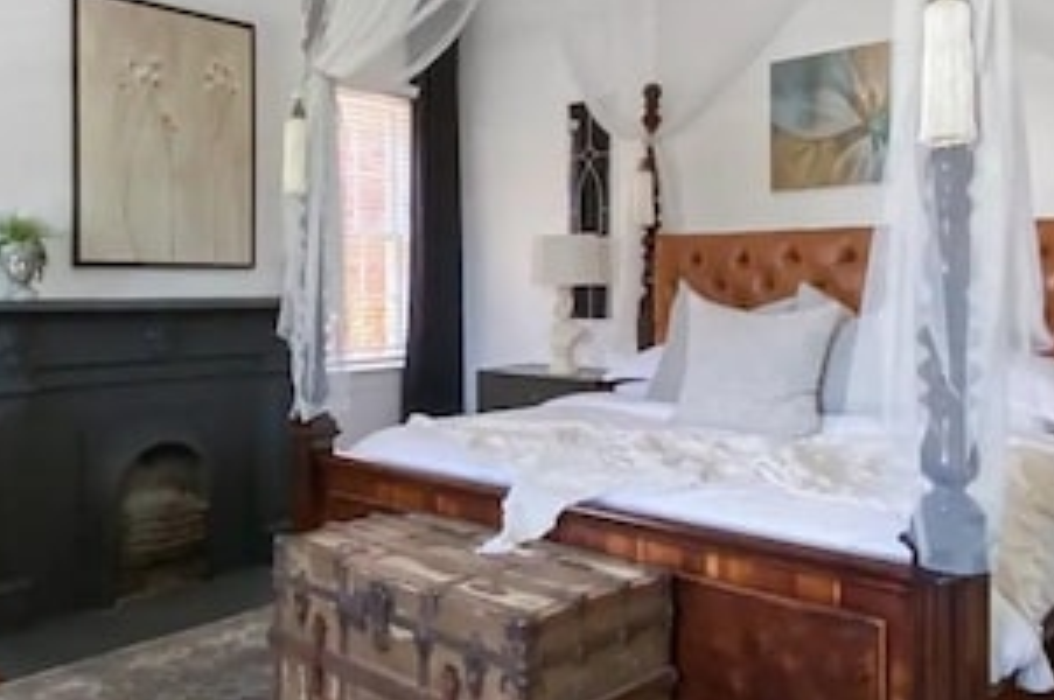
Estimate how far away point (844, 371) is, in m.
3.316
